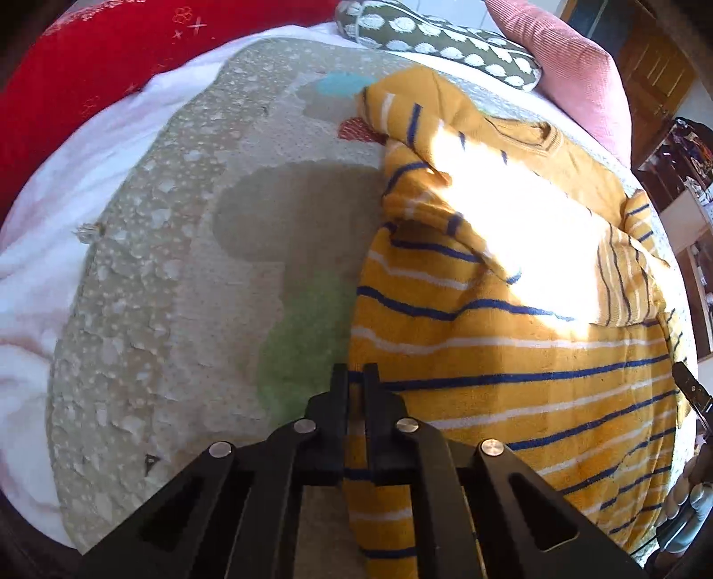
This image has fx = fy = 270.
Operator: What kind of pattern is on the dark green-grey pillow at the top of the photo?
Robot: It has rows of repeated white, rounded leaf-like or shell-like shapes.
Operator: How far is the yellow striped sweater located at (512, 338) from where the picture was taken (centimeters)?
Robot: 13.1
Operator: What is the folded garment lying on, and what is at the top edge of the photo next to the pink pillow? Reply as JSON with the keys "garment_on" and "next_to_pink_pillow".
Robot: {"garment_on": "bed", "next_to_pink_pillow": "patterned pillow"}
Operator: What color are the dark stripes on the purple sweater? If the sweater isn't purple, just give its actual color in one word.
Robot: Yellow
